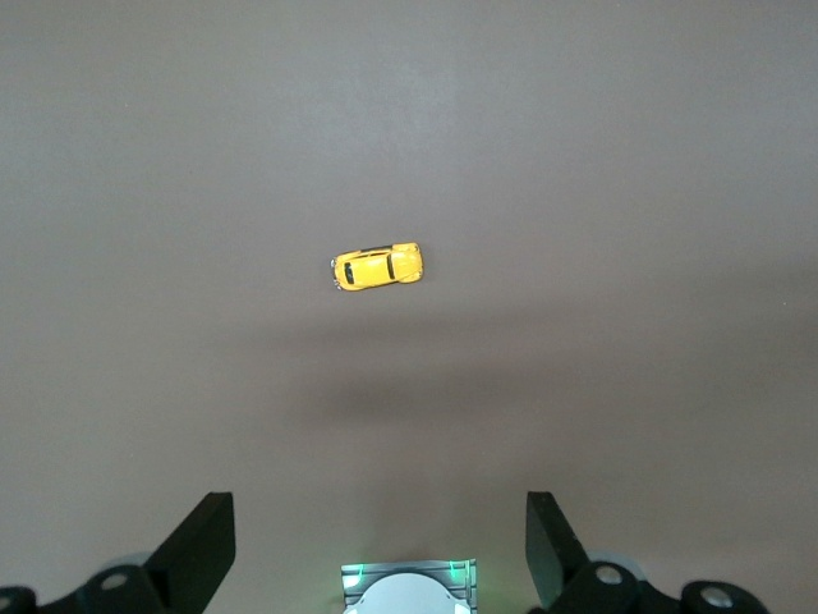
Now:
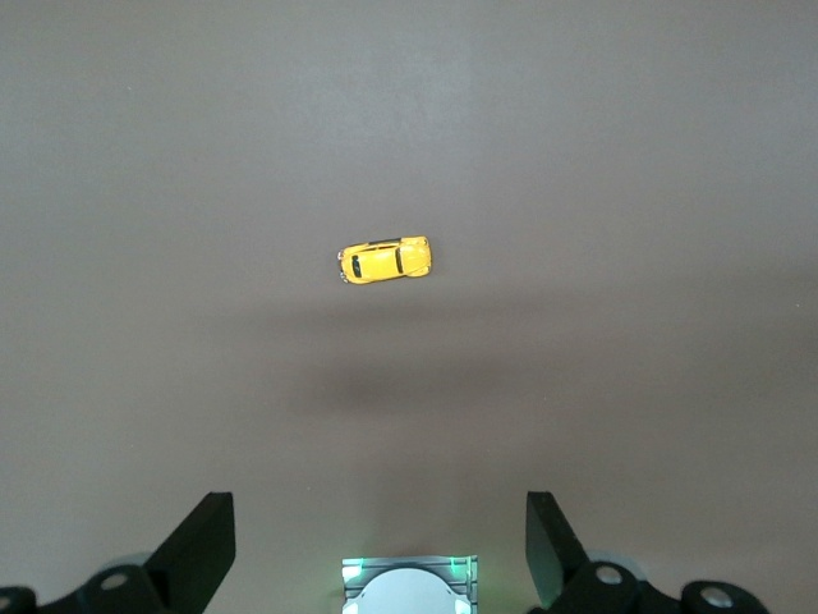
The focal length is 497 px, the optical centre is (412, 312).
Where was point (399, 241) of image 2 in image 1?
[390, 247]
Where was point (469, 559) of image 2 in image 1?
[468, 563]
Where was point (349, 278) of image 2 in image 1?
[342, 285]
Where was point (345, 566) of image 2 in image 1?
[345, 572]
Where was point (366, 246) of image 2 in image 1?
[358, 253]
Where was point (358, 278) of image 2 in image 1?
[351, 284]
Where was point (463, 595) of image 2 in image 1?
[462, 600]
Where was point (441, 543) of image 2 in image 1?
[440, 547]
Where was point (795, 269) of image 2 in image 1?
[781, 267]
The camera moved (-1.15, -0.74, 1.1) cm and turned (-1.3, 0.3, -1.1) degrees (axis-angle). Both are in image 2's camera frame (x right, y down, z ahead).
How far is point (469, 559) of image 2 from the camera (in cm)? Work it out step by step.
Same point in image 1: (468, 563)
Lens distortion: small
Without the rotation = (468, 563) rotated by (1.3, -0.3, 1.1) degrees = (460, 550)
Disparity in x = 460 - 469 = -9 px, too small to triangulate
Estimated depth ≈ 71.5 cm
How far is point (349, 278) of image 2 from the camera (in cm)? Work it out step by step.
Same point in image 1: (342, 285)
Lens distortion: small
Without the rotation = (342, 285) rotated by (1.3, -0.3, 1.1) degrees = (340, 272)
Disparity in x = 340 - 349 = -9 px, too small to triangulate
Estimated depth ≈ 58.7 cm
